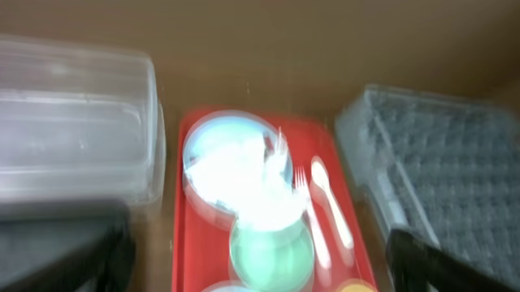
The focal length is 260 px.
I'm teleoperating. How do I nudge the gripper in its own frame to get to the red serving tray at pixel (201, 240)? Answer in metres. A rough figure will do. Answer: It's 0.08m to the left, 0.21m down and 0.20m forward in the gripper's frame.
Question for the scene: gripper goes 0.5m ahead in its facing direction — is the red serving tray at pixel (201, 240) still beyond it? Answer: No
